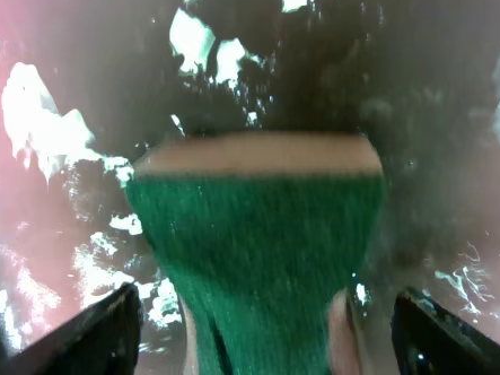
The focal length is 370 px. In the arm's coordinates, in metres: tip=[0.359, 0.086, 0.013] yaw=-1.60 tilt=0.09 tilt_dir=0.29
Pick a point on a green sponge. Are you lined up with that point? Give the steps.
Green sponge: at (257, 250)
Spot straight below the gripper: (264, 304)
Error right in the image: about -0.002 m
Error up in the image: about 0.021 m
Image right, in the arm's axes = (cos(yaw), sin(yaw)) = (cos(-1.60), sin(-1.60)) = (-0.029, -1.000)
Image up, in the arm's axes = (-sin(yaw), cos(yaw)) = (1.000, -0.029)
Move = error right * image right + error up * image up = -0.002 * (-0.029, -1.000) + 0.021 * (1.000, -0.029) = (0.021, 0.001) m
Target = tip + move = (0.359, 0.086) + (0.021, 0.001) = (0.380, 0.087) m
Length of the move = sqrt(0.021^2 + 0.001^2) = 0.021 m
Lined up (within 0.02 m)? 0.021 >= 0.02, so no
